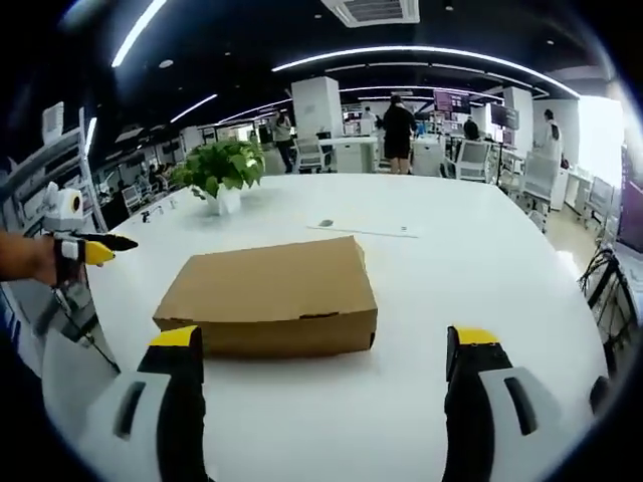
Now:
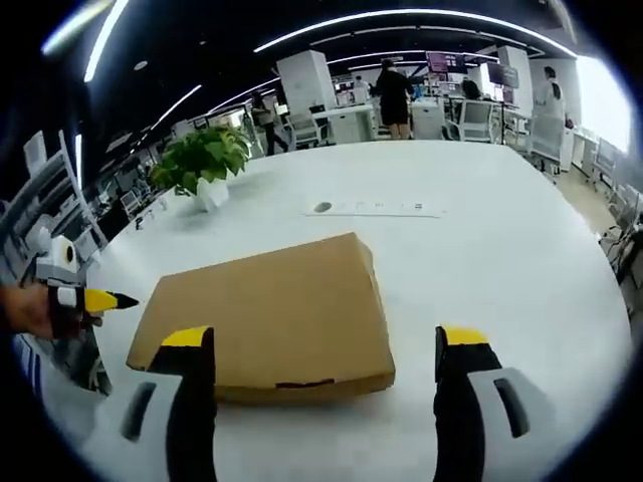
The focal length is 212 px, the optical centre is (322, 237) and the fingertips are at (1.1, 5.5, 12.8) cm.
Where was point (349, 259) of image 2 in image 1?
[347, 254]
